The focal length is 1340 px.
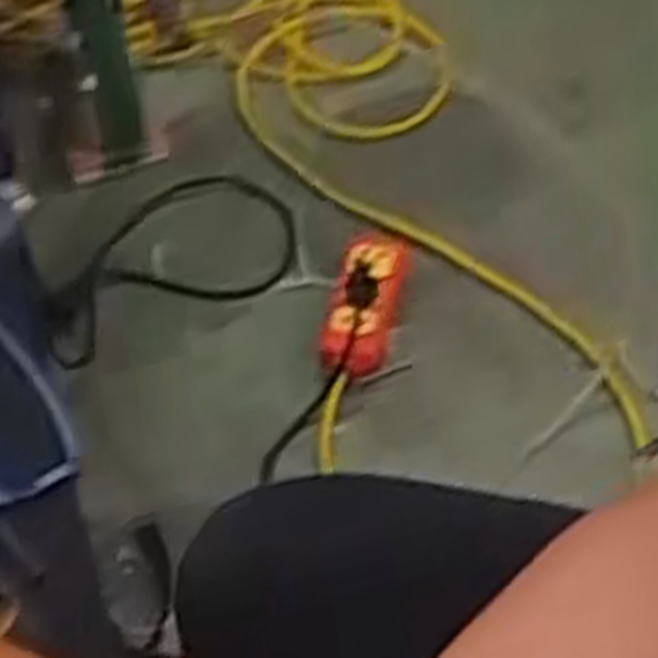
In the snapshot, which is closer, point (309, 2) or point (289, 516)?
point (289, 516)

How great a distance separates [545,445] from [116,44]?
0.633 metres

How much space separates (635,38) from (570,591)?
125.0 centimetres

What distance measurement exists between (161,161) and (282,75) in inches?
8.35

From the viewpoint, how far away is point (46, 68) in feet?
4.525

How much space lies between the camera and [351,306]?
1239mm

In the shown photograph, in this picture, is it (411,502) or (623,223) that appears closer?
(411,502)

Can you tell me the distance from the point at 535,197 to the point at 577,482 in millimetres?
469

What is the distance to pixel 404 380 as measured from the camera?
4.046ft

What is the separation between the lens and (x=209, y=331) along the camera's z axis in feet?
4.236

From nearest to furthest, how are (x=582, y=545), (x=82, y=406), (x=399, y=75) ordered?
(x=582, y=545), (x=82, y=406), (x=399, y=75)

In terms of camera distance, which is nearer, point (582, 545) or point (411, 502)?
point (582, 545)

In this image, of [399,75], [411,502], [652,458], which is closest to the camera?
[411,502]

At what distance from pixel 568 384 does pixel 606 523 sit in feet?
2.535

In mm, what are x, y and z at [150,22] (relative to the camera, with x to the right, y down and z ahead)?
(-197, -334, 1487)

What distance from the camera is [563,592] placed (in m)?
0.451

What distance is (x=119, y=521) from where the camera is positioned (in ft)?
3.749

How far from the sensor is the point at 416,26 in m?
1.479

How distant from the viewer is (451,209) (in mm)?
1528

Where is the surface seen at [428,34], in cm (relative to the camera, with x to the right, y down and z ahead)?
(10.5, -31.3, 147.4)

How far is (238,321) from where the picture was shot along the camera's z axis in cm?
130.0

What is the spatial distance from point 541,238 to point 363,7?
33.5cm

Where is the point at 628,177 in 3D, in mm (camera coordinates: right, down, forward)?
(350, -176, 1622)
